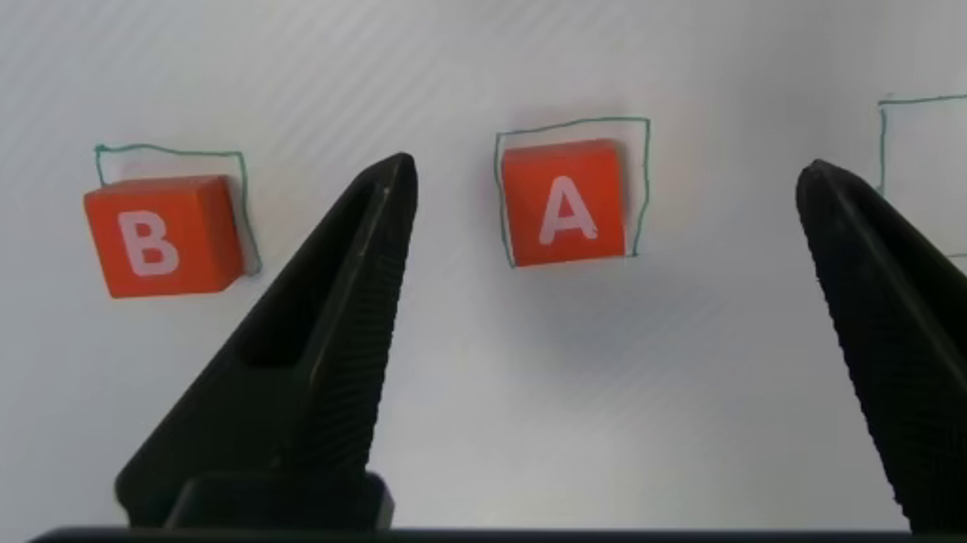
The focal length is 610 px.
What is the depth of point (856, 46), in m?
0.163
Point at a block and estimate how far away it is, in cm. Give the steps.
Pixel: (159, 220)
Endpoints: (160, 177), (167, 294)
Span in pixels = √((167 − 160)² + (294 − 177)²) = 117 px
Real span ≈ 3.1 cm
Depth = focal length × real span / span in pixels = 610 × 3.1 / 117 = 16.2 cm
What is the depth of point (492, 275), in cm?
17.8
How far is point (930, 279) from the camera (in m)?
0.089
